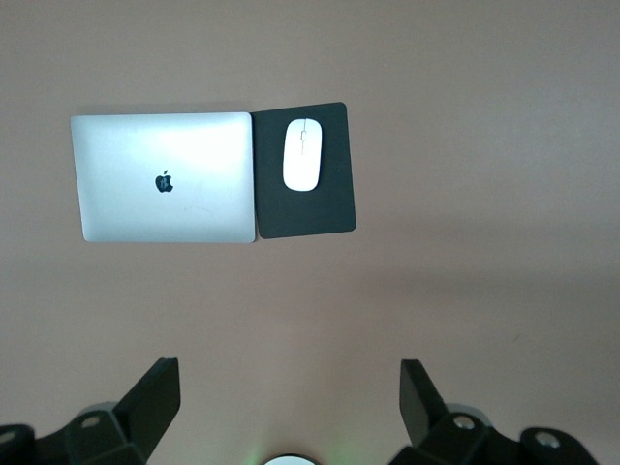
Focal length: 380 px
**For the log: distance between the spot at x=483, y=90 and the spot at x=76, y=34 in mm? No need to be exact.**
655 mm.

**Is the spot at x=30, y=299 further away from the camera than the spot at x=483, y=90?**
Yes.

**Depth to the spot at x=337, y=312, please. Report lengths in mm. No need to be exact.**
655 mm.

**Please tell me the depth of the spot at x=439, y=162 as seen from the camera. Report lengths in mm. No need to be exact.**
603 mm.

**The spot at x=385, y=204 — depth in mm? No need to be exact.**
619 mm.

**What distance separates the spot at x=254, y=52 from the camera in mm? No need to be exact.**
590 mm.

